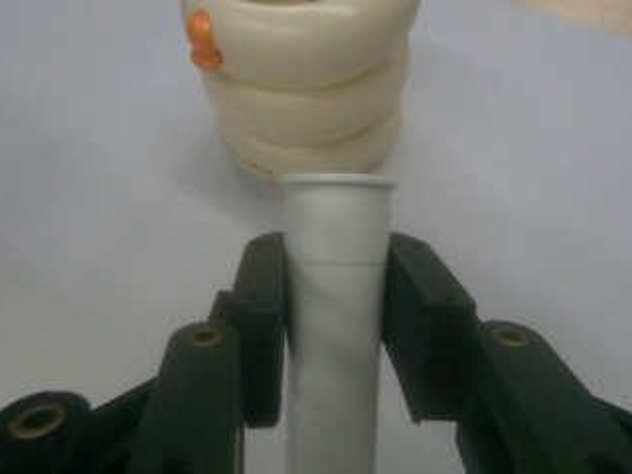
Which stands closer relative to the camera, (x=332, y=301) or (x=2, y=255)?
(x=332, y=301)

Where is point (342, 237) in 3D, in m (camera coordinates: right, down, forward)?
(0.005, 0.000, 0.076)

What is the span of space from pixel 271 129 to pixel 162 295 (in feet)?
0.308

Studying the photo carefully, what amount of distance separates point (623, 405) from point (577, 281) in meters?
0.054

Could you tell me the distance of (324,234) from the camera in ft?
0.249

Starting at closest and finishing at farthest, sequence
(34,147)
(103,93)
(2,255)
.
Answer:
1. (2,255)
2. (34,147)
3. (103,93)

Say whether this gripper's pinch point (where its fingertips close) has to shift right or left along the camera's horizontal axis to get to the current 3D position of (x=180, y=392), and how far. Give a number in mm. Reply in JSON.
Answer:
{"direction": "left", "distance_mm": 21}

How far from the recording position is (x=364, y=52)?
0.164 meters

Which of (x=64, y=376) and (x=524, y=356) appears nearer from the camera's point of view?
(x=524, y=356)

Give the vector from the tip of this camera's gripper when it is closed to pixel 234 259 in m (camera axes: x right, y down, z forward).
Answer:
(-0.044, 0.003, 0.099)

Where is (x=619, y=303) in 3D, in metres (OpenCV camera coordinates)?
(0.133, 0.029, 0.194)

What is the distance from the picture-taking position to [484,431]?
0.065 metres

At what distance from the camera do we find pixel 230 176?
240 millimetres

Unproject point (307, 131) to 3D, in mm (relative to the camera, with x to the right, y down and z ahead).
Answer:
(-4, -46, 189)

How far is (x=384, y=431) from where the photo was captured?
17.0cm

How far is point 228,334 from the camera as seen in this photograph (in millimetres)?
69

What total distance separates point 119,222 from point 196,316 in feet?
0.242

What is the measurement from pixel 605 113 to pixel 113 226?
285 mm

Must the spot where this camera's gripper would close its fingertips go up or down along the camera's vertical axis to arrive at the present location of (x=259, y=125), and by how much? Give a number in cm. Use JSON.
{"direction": "up", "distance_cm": 5.9}

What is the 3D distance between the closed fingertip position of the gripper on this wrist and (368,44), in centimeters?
9.7

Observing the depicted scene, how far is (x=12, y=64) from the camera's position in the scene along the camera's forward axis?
301 millimetres

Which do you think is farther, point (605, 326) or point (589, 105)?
point (589, 105)

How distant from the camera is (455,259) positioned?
20.8 cm

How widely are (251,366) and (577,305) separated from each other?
0.176 metres

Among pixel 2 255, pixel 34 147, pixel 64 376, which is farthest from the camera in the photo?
pixel 34 147

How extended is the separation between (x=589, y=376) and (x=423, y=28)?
9.51 inches

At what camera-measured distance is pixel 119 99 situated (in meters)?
0.277
